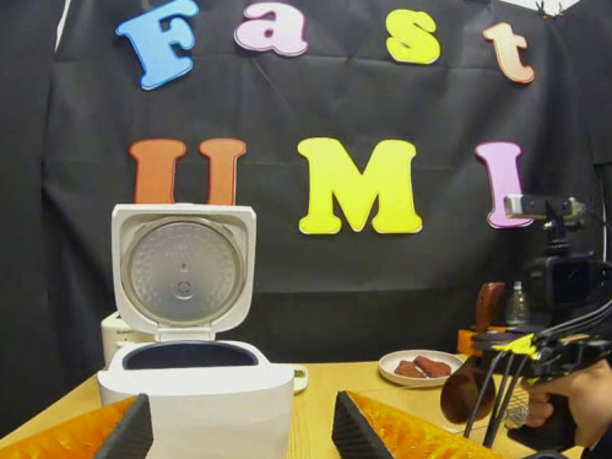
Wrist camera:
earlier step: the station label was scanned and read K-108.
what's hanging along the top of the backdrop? colorful cutout letters
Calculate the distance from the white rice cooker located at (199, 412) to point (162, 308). That's roughly 0.290 m.
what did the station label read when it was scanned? K-108
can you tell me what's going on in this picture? an open white rice cooker sits on a wooden table in front of a black backdrop with colorful letters, with a plate of brown food and a hand-held gripper device off to the right.
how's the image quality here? a bit soft, but well lit
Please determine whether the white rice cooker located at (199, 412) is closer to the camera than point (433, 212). Yes.
